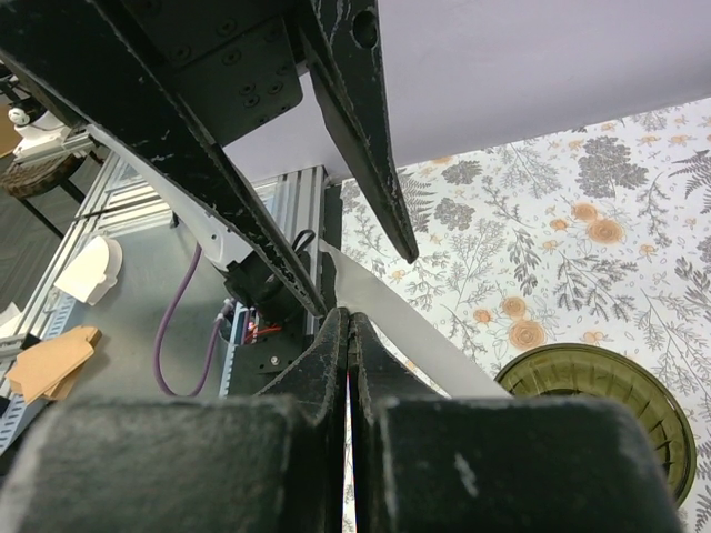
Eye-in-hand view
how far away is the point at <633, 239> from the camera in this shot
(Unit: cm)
about 53.4 centimeters
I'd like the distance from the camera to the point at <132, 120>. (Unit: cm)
about 10.6 centimeters
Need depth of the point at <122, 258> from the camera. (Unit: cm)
about 82.3 centimeters
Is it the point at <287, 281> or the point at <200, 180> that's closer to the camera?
the point at <200, 180>
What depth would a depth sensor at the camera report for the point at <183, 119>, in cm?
about 11.2 centimeters
